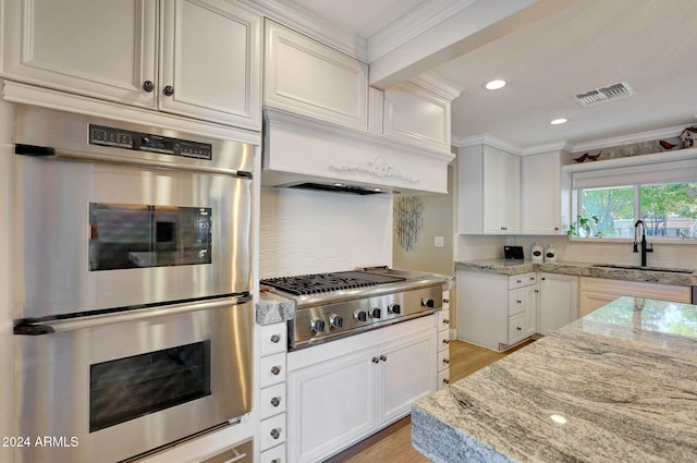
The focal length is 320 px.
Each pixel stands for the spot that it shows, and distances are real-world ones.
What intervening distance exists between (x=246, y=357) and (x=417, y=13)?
6.04ft

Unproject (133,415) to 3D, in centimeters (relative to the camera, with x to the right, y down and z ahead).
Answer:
(-78, 66, 117)

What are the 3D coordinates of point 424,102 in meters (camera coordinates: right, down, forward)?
(0.53, -0.89, 2.26)

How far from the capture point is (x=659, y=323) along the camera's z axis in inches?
55.1

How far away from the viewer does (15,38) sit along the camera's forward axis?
979 mm

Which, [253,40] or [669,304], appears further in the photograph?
[669,304]

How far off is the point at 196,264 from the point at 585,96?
2979mm

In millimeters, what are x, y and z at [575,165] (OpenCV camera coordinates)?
(2645, -774, 3781)

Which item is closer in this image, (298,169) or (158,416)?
(158,416)

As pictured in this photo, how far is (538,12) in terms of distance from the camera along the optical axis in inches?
52.0

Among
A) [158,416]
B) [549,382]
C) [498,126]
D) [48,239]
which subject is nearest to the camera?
[549,382]

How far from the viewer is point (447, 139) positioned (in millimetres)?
2402

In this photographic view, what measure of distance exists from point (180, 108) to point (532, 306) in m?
3.92

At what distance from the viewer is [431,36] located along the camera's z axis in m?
1.64

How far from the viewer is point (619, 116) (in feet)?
9.70

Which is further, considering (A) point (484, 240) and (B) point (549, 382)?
(A) point (484, 240)

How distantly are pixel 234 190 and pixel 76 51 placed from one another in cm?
66

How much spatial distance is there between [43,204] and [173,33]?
0.77m

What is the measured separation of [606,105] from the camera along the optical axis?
8.91ft

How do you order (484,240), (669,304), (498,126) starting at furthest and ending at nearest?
(484,240) > (498,126) > (669,304)

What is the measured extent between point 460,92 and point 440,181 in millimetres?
706

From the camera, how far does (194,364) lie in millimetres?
1315

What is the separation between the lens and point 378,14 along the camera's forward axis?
1682 millimetres
